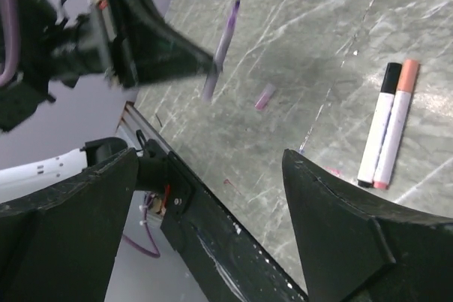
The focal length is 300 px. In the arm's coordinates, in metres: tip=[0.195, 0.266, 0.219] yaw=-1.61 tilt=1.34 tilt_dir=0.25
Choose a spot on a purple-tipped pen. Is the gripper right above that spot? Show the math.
Purple-tipped pen: pixel (211, 80)
Going straight down, the gripper lands at: (382, 185)
Error right in the image ~ -0.085 m
Error up in the image ~ 0.097 m
Image right, in the arm's axes = (cos(yaw), sin(yaw)) = (cos(-1.61), sin(-1.61)) = (-0.039, -0.999)
Image up, in the arm's axes = (-sin(yaw), cos(yaw)) = (0.999, -0.039)
Move = error right * image right + error up * image up = -0.085 * (-0.039, -0.999) + 0.097 * (0.999, -0.039) = (0.100, 0.081) m
Goal = tip + move = (0.195, 0.266) + (0.100, 0.081) = (0.295, 0.347) m
Length of the move = sqrt(0.100**2 + 0.081**2) = 0.129 m
Lined up (within 0.02 m)? 0.129 >= 0.02, so no
